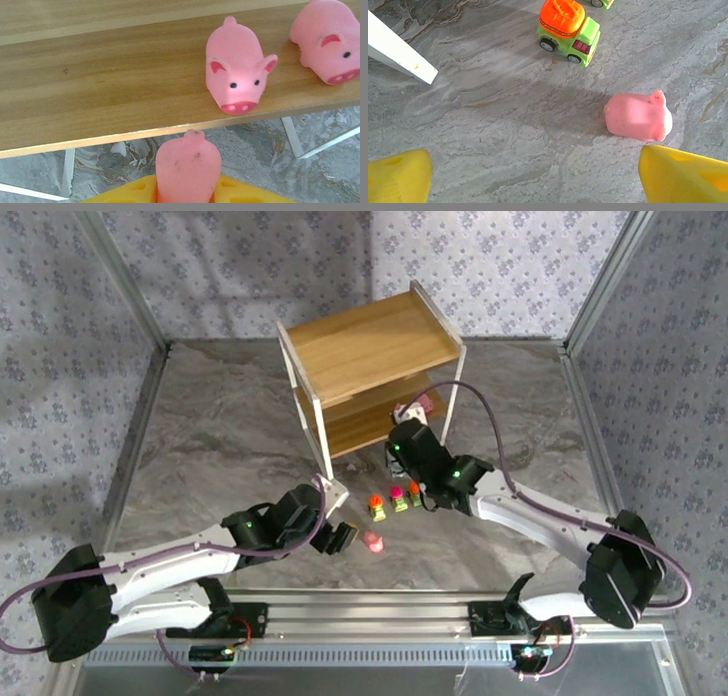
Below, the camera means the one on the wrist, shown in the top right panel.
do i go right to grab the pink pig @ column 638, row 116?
Yes.

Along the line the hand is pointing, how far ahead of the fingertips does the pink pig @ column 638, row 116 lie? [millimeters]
Approx. 61 millimeters.

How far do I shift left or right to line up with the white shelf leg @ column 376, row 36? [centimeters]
7.2 centimeters to the left.

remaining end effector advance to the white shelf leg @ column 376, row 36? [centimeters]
Approx. 3.7 centimeters.

